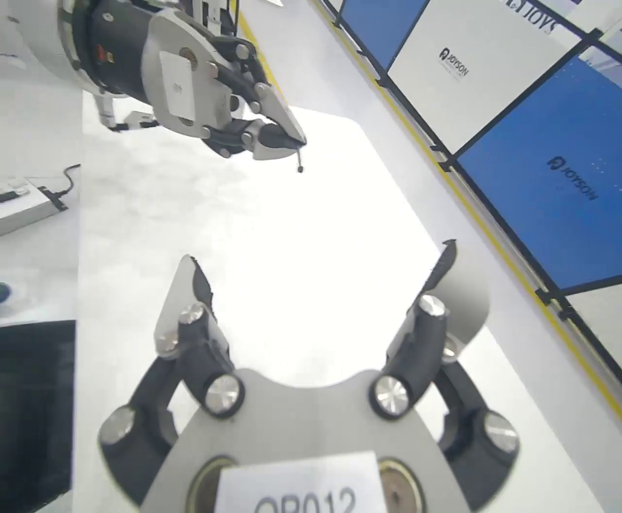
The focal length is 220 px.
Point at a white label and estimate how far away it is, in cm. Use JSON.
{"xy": [344, 483], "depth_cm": 4.3}
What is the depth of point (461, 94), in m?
1.850
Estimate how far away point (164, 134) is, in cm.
33.4
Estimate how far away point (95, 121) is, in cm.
30.1
